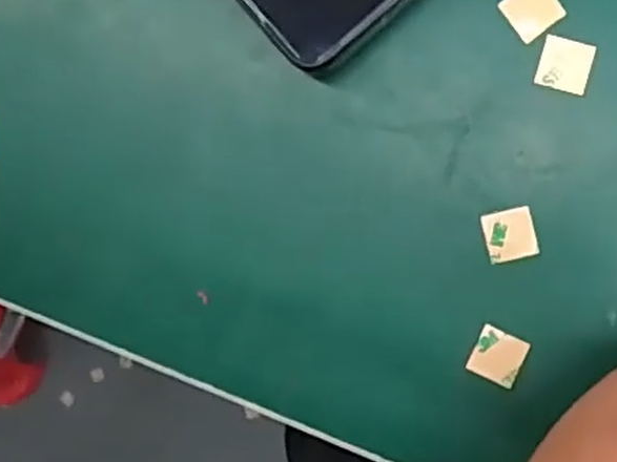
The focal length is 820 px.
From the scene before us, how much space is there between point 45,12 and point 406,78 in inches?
4.76

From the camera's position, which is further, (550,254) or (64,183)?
(64,183)

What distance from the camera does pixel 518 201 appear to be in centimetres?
24.7

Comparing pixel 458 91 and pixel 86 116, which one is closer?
pixel 458 91

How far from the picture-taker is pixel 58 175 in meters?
0.296

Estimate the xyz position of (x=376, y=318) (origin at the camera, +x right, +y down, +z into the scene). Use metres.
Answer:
(0.023, 0.028, 0.258)

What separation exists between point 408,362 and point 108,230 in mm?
110

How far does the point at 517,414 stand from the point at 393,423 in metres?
0.039

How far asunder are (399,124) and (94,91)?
0.105 meters

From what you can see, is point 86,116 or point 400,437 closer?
point 400,437

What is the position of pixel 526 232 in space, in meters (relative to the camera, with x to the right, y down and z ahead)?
(0.068, 0.001, 0.246)

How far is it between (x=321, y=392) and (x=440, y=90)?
0.334 ft

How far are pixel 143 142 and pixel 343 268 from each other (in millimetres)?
79

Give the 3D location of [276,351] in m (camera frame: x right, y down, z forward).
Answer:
(-0.008, 0.039, 0.268)

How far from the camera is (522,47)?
0.246m

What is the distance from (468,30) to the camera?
250 millimetres

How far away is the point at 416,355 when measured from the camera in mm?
254

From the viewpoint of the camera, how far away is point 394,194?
0.836ft

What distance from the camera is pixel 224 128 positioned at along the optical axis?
277 millimetres

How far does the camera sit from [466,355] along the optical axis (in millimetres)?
250

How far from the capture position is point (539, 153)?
0.802ft
